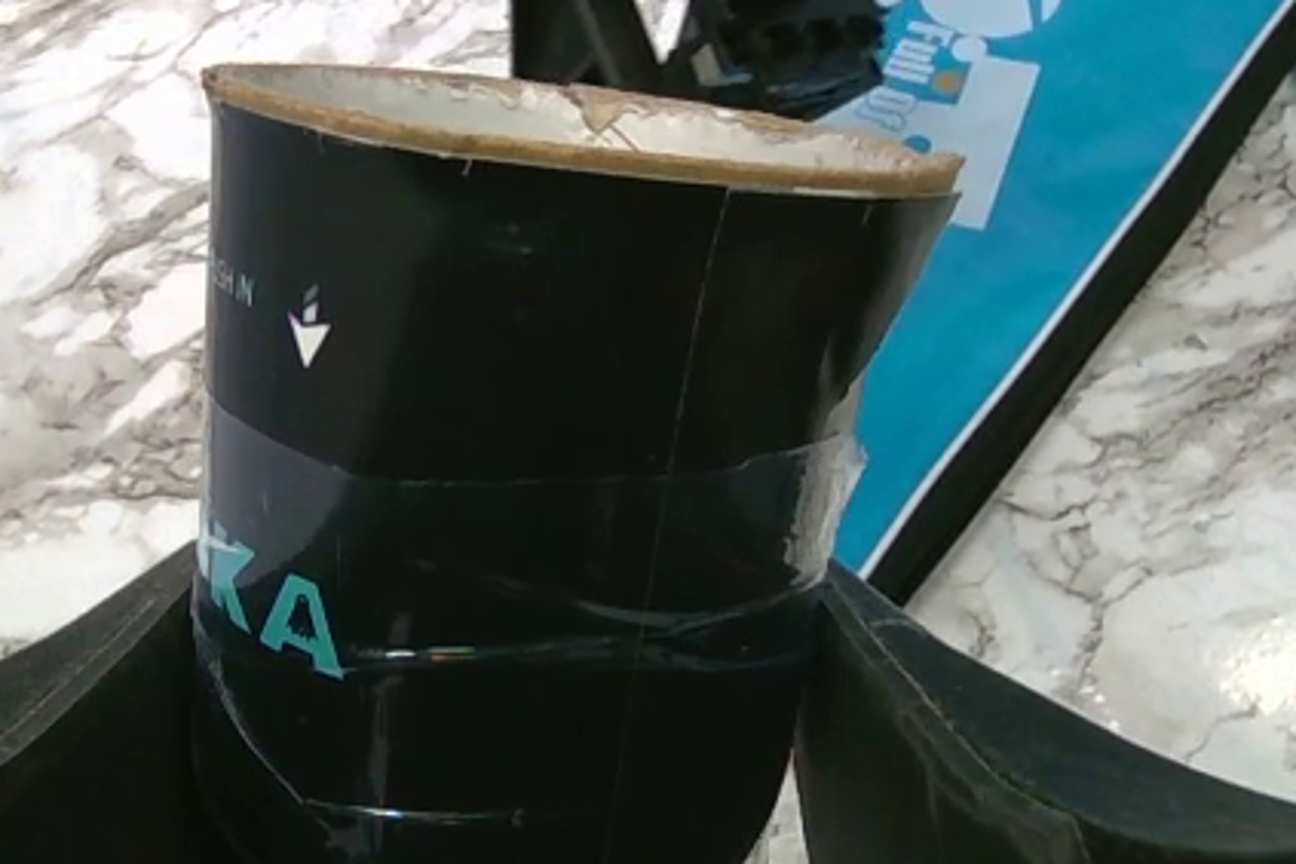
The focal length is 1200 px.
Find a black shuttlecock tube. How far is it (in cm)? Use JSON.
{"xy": [546, 335], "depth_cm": 9.3}
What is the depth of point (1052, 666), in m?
0.37
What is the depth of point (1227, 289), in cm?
42.3
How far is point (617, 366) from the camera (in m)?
0.10
